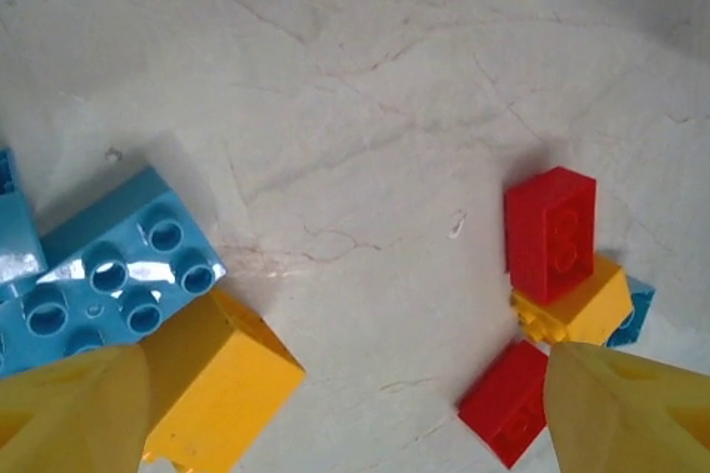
Swinging the camera right or left: which one points it more away from the blue brick at (98, 294)? right
To separate the blue brick at (98, 294) from the gripper, is it good advice to move the blue brick at (98, 294) toward the camera image's right? no
A horizontal line sweeps down the photo from the top edge. Which of the yellow brick at (220, 383) or the blue brick at (98, 294) does it touch first? the blue brick
Ranking the objects by how close they appear to the image's bottom edge, closest first, does the yellow brick at (220, 383) rank above the blue brick at (98, 294)? yes
